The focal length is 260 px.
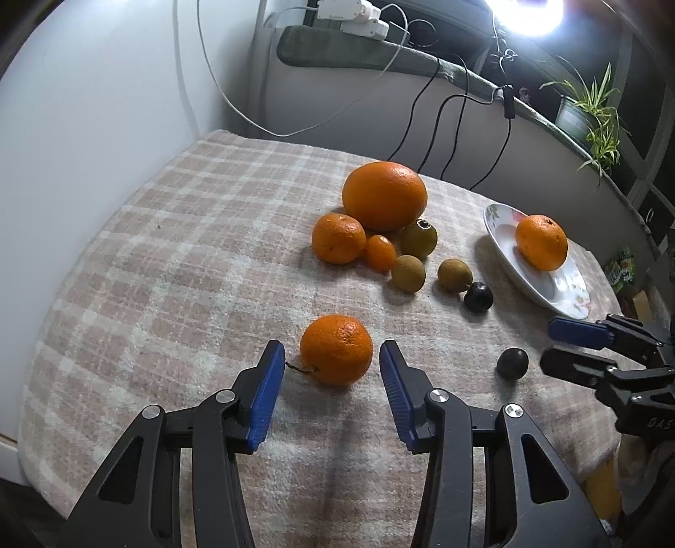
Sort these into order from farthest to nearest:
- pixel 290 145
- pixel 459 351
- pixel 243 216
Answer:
pixel 290 145 → pixel 243 216 → pixel 459 351

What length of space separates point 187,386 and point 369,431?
0.316ft

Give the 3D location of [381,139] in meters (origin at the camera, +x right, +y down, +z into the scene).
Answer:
(0.091, -0.263, 0.427)

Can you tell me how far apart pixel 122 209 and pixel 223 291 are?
159 mm

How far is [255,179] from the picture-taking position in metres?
0.25

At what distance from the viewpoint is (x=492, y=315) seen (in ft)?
0.61

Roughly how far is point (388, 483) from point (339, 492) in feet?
0.08

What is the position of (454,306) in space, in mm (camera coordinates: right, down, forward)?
(94, 20, 185)

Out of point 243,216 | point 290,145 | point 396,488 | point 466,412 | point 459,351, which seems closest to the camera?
point 466,412

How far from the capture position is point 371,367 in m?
0.14

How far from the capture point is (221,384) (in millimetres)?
117

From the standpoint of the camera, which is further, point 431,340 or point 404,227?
point 404,227

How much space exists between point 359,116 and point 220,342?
0.44 meters

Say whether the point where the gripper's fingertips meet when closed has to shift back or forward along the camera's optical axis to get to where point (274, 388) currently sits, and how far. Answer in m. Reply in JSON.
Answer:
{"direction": "back", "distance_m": 0.039}

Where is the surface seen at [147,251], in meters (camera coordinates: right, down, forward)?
(-0.141, -0.022, 0.160)

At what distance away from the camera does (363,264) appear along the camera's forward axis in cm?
19.8

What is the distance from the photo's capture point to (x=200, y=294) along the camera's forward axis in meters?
0.15

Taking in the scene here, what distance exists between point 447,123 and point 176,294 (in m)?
0.50

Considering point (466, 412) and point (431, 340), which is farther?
point (431, 340)

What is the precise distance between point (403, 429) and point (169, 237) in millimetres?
200

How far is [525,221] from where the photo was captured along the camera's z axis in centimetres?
23.6

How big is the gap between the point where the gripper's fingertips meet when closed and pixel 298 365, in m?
0.02

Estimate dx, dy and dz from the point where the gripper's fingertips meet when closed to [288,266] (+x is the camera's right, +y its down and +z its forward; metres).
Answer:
(-0.030, -0.045, 0.049)

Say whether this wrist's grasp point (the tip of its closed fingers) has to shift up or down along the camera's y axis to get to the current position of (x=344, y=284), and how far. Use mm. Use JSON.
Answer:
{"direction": "up", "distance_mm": 32}

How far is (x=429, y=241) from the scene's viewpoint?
0.658 ft

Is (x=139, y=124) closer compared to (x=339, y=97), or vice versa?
(x=139, y=124)

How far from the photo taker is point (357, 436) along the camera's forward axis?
0.11 m
